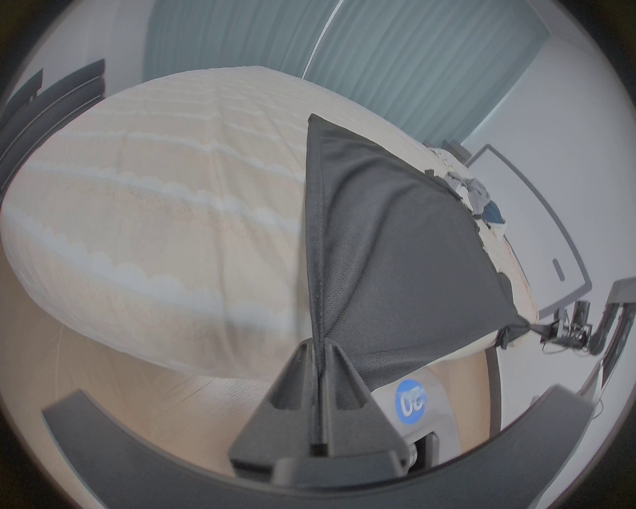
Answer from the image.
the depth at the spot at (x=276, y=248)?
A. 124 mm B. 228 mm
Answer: A
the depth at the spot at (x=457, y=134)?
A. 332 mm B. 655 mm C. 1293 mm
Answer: C
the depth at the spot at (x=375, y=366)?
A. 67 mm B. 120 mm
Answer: B
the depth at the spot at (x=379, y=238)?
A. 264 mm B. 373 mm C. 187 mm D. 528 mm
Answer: C
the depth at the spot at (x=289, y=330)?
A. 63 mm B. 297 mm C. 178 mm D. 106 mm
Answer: D
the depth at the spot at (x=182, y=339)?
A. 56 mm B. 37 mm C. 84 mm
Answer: C
